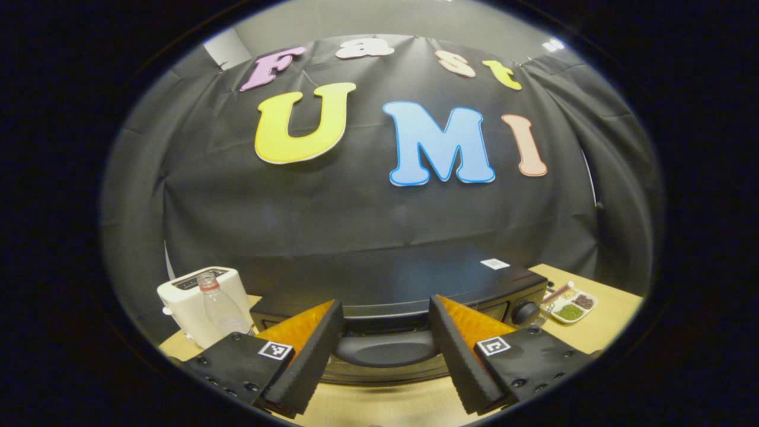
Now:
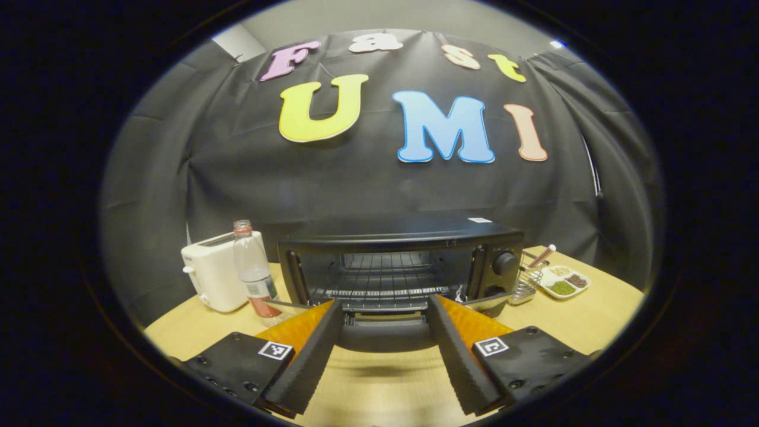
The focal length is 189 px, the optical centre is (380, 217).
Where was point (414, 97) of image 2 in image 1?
[407, 109]
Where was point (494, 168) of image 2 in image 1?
[494, 187]
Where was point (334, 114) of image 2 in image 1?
[317, 129]
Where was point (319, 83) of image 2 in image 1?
[300, 93]
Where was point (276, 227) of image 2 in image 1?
[256, 259]
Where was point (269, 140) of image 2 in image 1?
[246, 159]
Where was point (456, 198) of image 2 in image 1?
[455, 223]
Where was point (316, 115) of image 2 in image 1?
[296, 131]
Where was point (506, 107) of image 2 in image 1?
[504, 117]
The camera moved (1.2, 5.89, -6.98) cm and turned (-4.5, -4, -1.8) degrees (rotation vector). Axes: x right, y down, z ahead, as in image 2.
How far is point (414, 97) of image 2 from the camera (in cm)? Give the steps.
In image 1: (407, 109)
Lens distortion: too large to triangulate
Depth by eye ≈ 55.8 cm
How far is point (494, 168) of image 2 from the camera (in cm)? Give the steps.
In image 1: (494, 187)
Lens distortion: too large to triangulate
Depth by eye ≈ 57.5 cm
